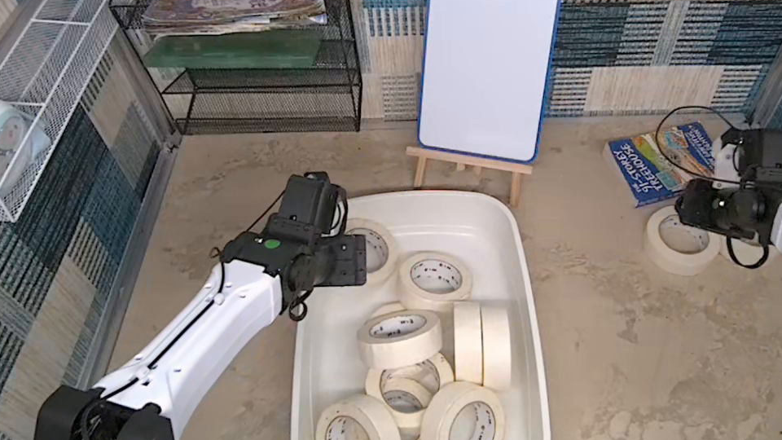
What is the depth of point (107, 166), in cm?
106.1
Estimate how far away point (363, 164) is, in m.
1.171
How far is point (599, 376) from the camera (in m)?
0.906
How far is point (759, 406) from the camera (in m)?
0.880
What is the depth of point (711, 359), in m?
0.922
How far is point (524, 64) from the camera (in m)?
1.025
